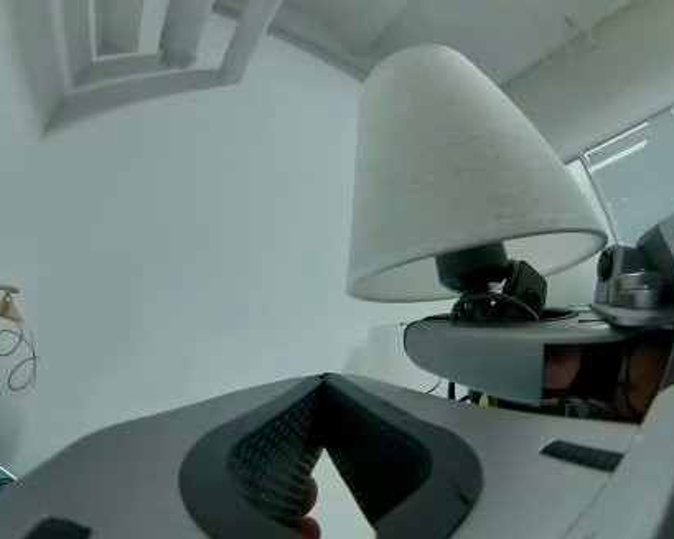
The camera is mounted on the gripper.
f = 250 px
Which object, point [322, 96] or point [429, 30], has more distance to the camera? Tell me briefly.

Probably point [429, 30].

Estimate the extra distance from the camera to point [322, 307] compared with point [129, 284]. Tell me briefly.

Point [322, 307] is farther by 0.292 m.

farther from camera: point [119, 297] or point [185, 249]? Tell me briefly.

That would be point [185, 249].

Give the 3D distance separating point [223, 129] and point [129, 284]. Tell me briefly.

I get 0.542 m.

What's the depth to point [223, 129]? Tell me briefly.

0.678 m.

